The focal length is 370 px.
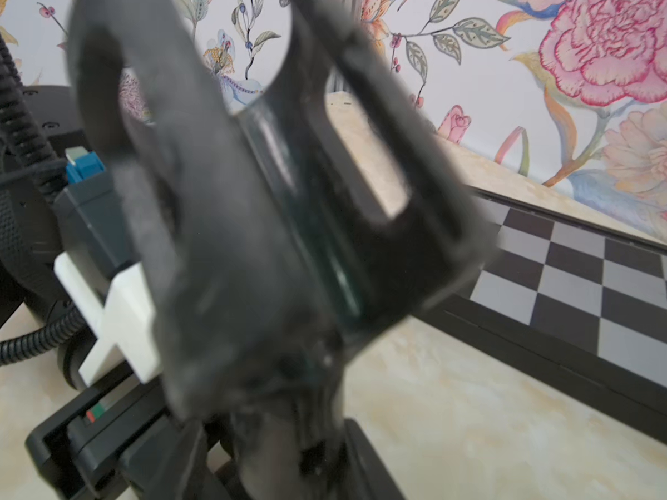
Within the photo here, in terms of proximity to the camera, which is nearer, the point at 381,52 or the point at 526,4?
the point at 526,4

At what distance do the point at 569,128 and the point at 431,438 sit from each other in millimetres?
414

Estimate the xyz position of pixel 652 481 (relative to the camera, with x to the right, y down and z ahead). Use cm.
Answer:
(17.2, 11.9, 24.7)

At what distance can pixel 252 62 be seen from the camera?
0.662 metres

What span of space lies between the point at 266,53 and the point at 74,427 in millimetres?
681

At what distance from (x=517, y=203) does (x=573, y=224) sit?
4.5 cm

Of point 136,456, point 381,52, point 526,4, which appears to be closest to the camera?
point 136,456

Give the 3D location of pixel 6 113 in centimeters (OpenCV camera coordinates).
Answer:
(-9.5, -3.7, 9.2)

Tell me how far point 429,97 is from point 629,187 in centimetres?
29.0

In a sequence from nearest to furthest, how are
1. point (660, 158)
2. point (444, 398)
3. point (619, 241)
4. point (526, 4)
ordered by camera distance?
point (444, 398) < point (619, 241) < point (660, 158) < point (526, 4)

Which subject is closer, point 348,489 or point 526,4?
point 348,489

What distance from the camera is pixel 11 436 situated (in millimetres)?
197

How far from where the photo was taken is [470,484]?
0.228 metres

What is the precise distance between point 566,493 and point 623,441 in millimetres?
56

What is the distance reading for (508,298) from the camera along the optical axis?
0.283m

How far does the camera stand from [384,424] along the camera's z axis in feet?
0.804

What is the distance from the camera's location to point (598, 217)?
45.2 cm

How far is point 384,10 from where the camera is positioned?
0.662 metres

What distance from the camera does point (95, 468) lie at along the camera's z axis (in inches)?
4.48

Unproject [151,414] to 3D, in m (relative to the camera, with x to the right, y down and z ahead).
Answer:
(-0.066, 0.055, 0.128)

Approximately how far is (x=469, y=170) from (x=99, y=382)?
1.599 feet

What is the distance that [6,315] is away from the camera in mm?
167

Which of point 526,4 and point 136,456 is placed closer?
point 136,456
